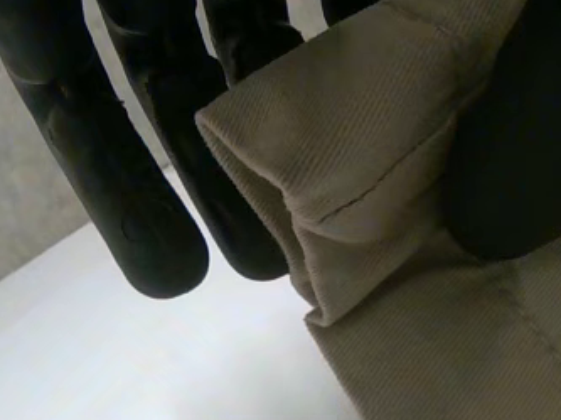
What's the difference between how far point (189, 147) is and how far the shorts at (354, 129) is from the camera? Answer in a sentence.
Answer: Point (189, 147) is farther by 3.5 centimetres.
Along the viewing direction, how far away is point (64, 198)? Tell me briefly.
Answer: Estimated at 65.6 centimetres.
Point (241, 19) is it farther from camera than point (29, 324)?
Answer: no
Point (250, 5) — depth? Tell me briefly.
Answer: Estimated at 14.4 centimetres.
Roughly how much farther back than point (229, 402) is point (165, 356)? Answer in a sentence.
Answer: It's 6.0 centimetres deeper.
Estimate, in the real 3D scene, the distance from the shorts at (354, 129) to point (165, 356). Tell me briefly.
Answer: About 23.4 centimetres apart.
